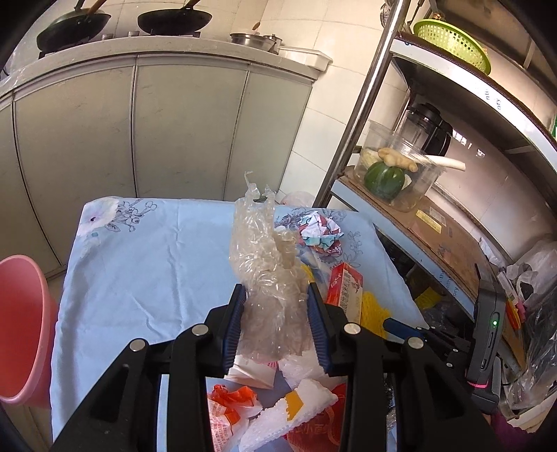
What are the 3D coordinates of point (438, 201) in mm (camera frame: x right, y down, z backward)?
(604, -129, -629)

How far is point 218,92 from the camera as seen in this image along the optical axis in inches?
23.06

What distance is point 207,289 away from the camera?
0.235 m

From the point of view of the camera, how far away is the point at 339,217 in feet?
1.295

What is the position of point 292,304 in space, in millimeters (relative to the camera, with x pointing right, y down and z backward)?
(8, 34, -104)

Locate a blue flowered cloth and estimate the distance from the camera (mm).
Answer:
(139,260), 228 mm

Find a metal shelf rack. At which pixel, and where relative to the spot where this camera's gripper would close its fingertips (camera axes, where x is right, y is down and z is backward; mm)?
(398,240), offset (276, -26, -301)

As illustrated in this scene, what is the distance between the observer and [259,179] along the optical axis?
3.468ft

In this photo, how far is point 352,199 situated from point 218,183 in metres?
0.604

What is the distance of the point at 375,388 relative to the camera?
4.6 cm

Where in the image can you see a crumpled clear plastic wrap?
(264, 250)

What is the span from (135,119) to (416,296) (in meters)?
1.100

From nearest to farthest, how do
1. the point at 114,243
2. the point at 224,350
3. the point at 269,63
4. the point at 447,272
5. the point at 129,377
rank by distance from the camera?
the point at 129,377 → the point at 224,350 → the point at 114,243 → the point at 447,272 → the point at 269,63

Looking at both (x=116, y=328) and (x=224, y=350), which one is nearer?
(x=224, y=350)

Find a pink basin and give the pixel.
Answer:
(24, 330)

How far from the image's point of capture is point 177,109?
0.535 meters

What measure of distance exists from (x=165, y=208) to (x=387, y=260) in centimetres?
38.2

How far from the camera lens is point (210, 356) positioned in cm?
6.5

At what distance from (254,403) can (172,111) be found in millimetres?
722

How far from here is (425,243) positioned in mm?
387

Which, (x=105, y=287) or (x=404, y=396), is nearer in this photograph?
(x=404, y=396)
